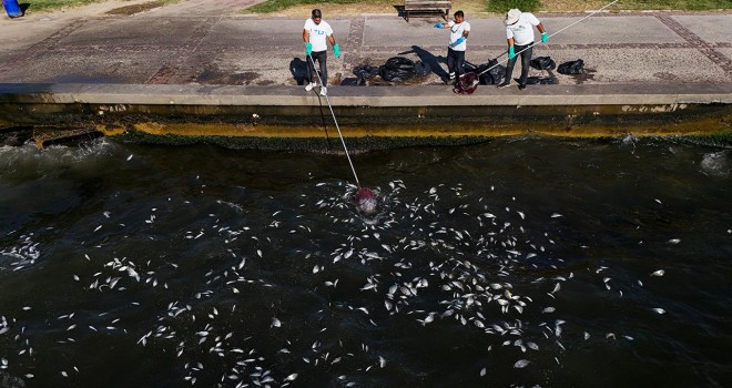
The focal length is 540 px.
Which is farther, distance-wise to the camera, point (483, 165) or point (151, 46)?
point (151, 46)

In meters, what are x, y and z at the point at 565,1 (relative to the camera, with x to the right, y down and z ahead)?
(7.53, -7.28, 20.56)

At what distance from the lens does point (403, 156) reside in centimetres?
1394

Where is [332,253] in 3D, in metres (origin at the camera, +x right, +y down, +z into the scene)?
(-0.67, 1.18, 10.80)

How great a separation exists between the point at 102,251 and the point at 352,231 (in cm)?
506

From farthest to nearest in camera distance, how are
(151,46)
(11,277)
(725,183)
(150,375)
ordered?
(151,46)
(725,183)
(11,277)
(150,375)

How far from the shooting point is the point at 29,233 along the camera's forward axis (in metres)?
11.7

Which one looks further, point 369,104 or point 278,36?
point 278,36

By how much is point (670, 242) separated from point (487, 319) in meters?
4.48

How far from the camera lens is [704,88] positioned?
13.2m

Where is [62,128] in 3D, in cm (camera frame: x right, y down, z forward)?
(-803, -175, 1439)

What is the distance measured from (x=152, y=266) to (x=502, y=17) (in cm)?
1482

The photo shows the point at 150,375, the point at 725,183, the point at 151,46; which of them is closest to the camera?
the point at 150,375

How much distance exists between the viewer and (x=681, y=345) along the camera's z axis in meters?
8.88

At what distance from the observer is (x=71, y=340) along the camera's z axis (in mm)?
9203

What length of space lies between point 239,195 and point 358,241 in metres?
3.39

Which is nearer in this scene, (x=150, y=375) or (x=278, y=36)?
(x=150, y=375)

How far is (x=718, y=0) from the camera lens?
2047 centimetres

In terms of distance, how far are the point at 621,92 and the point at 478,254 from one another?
589 cm

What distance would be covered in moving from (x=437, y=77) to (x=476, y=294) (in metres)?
7.40

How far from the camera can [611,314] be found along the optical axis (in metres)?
9.41

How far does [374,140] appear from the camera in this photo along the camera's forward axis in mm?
14125

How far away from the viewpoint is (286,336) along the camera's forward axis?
9219mm
